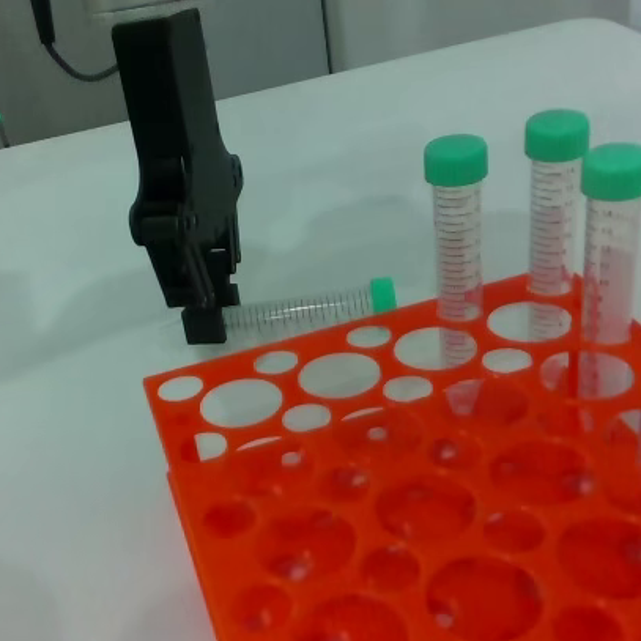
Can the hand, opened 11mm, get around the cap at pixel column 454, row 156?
No.

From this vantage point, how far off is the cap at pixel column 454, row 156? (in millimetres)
336

